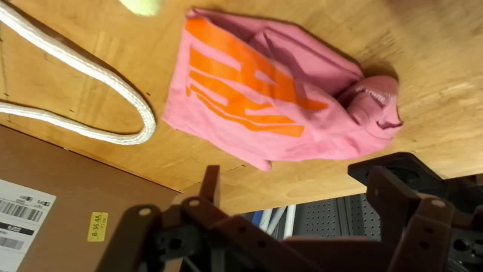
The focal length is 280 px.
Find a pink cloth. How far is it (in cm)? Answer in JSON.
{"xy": [344, 129], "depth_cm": 20.2}
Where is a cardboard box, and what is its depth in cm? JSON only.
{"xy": [93, 188], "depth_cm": 49.8}
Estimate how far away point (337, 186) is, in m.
0.404
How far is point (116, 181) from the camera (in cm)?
52.3
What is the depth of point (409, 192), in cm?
12.9
